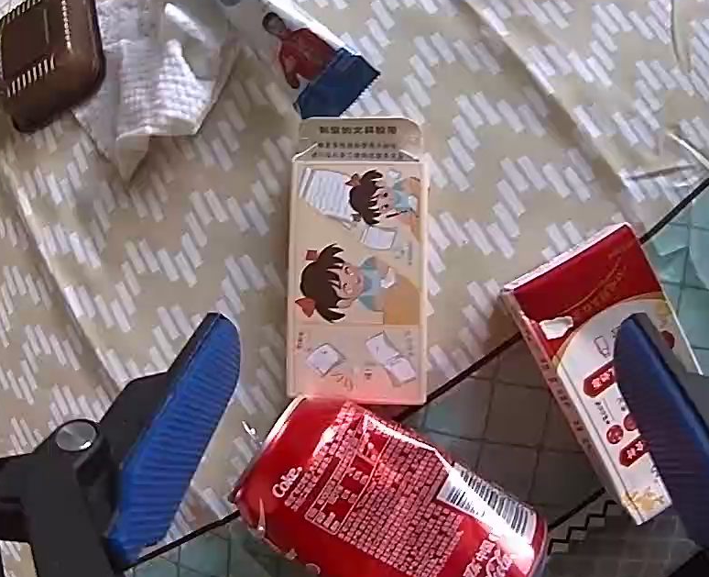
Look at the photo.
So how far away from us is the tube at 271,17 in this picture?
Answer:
The depth is 8.4 inches.
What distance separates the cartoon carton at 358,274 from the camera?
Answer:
Depth: 8.8 inches.
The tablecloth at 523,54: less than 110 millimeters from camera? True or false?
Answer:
false
